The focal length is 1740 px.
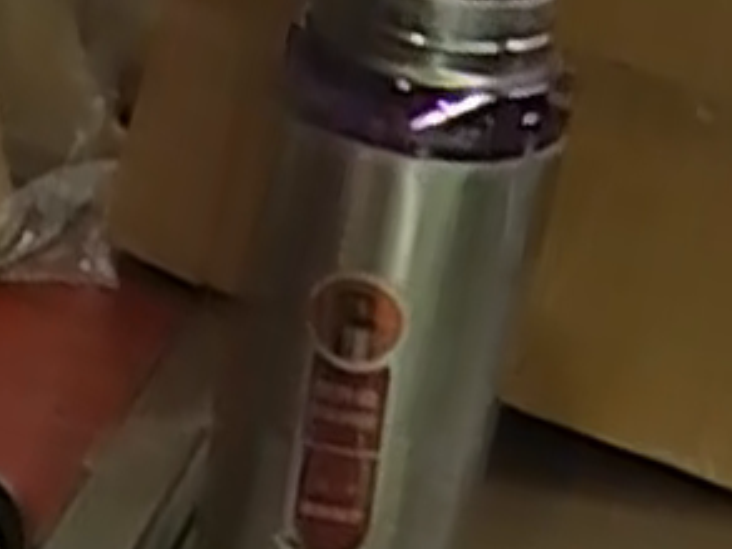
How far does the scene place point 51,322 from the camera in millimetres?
648

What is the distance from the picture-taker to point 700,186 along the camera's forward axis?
57.6cm

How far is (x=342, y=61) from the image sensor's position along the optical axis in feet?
1.401

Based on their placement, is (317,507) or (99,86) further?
(99,86)

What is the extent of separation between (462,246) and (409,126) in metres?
0.046

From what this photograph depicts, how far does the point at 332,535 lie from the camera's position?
1.551ft

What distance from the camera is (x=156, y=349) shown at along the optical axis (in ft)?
2.073

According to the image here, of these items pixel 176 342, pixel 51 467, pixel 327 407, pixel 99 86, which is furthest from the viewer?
pixel 99 86

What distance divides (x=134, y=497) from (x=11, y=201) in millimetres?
163

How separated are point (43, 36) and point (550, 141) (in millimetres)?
310

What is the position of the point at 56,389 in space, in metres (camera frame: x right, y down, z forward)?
(-0.109, 0.041, 0.613)

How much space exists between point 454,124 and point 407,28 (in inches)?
1.08

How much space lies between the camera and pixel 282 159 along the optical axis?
44.7 centimetres

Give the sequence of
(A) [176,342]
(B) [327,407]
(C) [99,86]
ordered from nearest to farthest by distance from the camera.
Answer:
(B) [327,407], (A) [176,342], (C) [99,86]

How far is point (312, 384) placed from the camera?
454 millimetres

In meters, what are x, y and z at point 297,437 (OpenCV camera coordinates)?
(-0.018, 0.044, 0.464)

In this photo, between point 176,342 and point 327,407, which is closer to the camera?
point 327,407

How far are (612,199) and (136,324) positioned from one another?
18.5cm

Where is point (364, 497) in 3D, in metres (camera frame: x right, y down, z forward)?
(0.000, 0.060, 0.467)

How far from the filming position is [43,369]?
62.2 centimetres

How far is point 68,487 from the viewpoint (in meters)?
0.557

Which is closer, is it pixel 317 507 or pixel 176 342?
pixel 317 507
